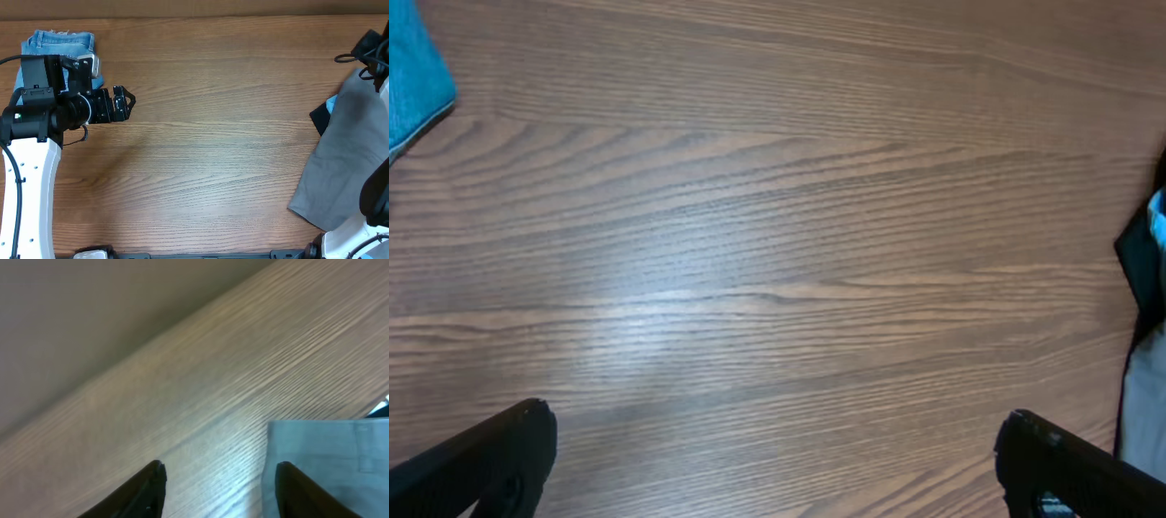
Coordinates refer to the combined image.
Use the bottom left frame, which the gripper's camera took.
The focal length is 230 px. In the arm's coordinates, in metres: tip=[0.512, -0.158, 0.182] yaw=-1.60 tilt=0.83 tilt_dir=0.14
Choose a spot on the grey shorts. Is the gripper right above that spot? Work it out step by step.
Grey shorts: pixel (366, 467)
Going straight down, the gripper lands at: (250, 479)
Error right in the picture ≈ 0.119 m
Error up in the picture ≈ 0.010 m
Picture right, in the arm's axes = (cos(yaw), sin(yaw)) = (cos(-1.60), sin(-1.60)) = (-0.029, -1.000)
Picture up, in the arm's axes = (-sin(yaw), cos(yaw)) = (1.000, -0.029)
Move = error right * picture right + error up * picture up = 0.119 * (-0.029, -1.000) + 0.010 * (1.000, -0.029) = (0.007, -0.119) m
New position = tip + move = (0.512, -0.158) + (0.007, -0.119) = (0.519, -0.277) m
Distance to move = sqrt(0.007^2 + (-0.119)^2) = 0.119 m
Lined up (within 0.02 m)? 0.119 >= 0.02, so no
